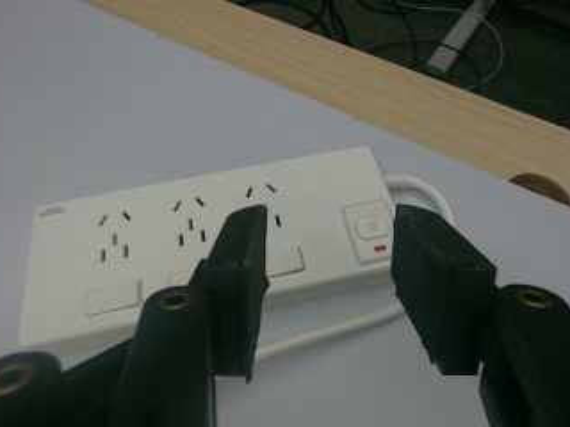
Quick sanity check: the spot at pixel (273, 148) more than 60 cm out from the camera? Return a boolean.
False
I want to know how far the spot at pixel (471, 95) is from the camera. Give it in centimeters. Reply in plain English.
It's roughly 34 cm from the lens.
How far is the spot at pixel (127, 40) located from the spot at pixel (533, 77)? Give it in centimeters. Reply in plain English.
It comes to 134 cm.
Estimate how far from the lens the spot at pixel (127, 40) is. Give it in centimeters. Reply in plain English.
The spot at pixel (127, 40) sits about 36 cm away.
What depth would a depth sensor at the camera report for the spot at pixel (392, 88)? Give it in centimeters. Reply in plain English.
I'd estimate 35 cm.
What distance is there between the spot at pixel (184, 116) and the spot at pixel (392, 88)? Give it in centimeters. Reply in plain English.
Approximately 18 cm.
